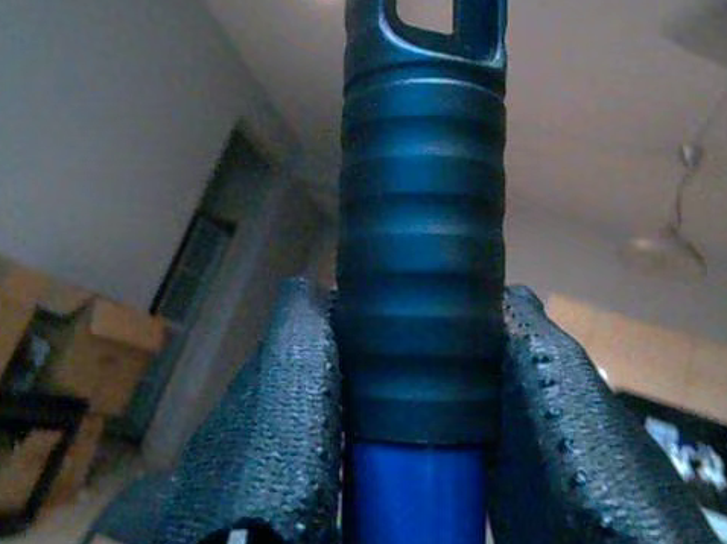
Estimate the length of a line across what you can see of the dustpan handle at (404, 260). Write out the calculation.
Real size ≈ 2.3 cm
Endpoints: (338, 260), (504, 262)
Size in pixels = √((504 - 338)² + (262 - 260)²) = 166 px
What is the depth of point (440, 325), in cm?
7.7
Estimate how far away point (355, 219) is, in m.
0.085
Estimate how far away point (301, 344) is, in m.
0.081
